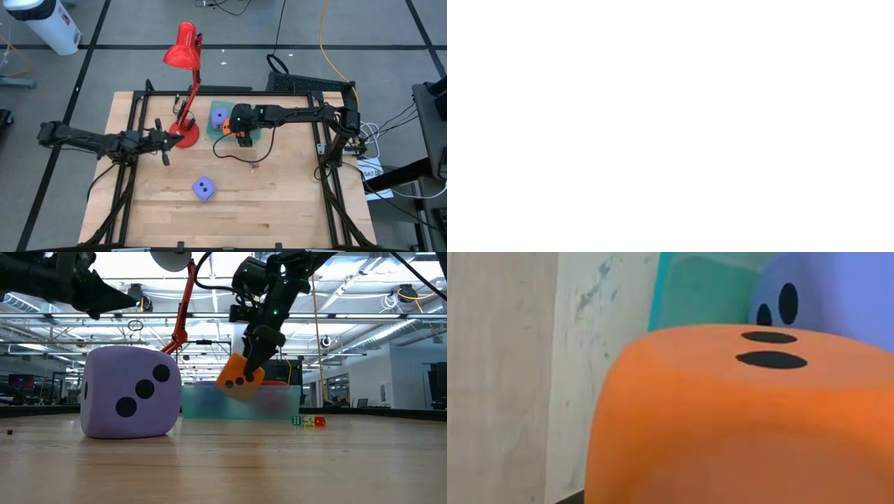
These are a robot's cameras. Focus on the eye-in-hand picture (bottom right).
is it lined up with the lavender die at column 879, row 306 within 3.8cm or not no
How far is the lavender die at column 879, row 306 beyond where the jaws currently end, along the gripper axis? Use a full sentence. The forward offset of the lavender die at column 879, row 306 from the gripper's fingertips along the gripper's axis is 2.0in.
